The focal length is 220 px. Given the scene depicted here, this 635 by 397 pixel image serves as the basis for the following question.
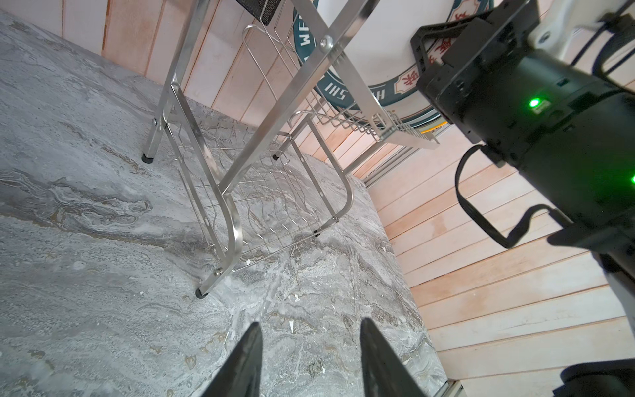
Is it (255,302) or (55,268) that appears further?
(255,302)

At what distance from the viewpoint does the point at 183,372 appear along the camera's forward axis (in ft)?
0.876

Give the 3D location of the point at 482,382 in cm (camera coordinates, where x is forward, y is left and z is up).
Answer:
(64.3, -49.7, -48.8)

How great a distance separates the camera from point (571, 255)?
568mm

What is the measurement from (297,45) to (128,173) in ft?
0.994

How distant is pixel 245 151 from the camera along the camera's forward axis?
0.215m

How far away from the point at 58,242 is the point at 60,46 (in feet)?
1.076

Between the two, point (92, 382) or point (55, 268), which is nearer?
point (92, 382)

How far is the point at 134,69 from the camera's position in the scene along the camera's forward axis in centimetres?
43.5

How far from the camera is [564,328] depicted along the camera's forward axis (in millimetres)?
558

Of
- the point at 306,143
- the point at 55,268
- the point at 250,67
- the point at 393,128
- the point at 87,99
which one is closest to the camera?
the point at 393,128

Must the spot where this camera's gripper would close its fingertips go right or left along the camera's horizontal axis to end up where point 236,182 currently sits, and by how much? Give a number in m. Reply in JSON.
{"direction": "left", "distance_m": 0.082}

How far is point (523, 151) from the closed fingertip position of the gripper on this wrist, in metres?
0.150

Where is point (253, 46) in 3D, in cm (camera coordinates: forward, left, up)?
(47.1, 12.3, 31.0)

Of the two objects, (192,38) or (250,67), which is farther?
(250,67)

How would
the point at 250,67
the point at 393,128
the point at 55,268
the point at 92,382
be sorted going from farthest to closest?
1. the point at 250,67
2. the point at 55,268
3. the point at 92,382
4. the point at 393,128

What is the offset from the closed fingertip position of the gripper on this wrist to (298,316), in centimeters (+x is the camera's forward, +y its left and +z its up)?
(31.6, 2.6, -14.6)

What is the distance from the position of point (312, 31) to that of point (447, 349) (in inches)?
35.16

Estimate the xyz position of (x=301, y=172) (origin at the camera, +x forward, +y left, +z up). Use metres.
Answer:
(0.662, 0.031, 0.084)

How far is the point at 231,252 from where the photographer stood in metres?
0.250

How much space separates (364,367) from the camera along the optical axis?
8.7cm

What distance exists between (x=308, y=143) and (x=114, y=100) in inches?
18.75

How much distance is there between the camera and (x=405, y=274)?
82.7 centimetres

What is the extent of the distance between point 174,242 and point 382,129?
0.326 metres

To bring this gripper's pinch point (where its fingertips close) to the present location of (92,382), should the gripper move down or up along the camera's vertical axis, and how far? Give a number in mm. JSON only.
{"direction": "down", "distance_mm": 115}

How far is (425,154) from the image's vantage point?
2.781 feet
